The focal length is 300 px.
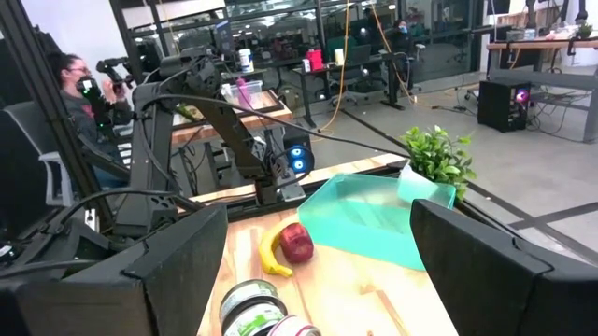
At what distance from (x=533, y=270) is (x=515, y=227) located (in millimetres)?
2150

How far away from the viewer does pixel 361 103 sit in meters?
5.055

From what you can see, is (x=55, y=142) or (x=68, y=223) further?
(x=55, y=142)

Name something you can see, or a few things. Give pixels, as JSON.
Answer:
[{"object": "person", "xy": [80, 79]}]

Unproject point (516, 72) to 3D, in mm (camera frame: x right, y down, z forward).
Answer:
(2344, -1000, 3221)

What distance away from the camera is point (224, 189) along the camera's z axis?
109.15 inches

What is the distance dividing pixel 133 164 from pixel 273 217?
35.8cm

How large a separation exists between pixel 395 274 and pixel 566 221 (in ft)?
6.295

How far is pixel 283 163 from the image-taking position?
0.729 m

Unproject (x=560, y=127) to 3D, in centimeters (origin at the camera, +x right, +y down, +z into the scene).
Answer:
(261.3, -37.9, 298.8)

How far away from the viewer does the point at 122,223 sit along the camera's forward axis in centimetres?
38.0

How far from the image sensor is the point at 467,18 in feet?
14.987

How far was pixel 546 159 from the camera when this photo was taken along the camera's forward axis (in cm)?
246.6

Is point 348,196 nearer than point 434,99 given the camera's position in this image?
Yes

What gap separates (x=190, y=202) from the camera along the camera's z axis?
0.679 meters

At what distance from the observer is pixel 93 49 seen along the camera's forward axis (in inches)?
118.63

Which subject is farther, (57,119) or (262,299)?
(57,119)

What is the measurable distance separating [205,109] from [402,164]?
1.771 feet
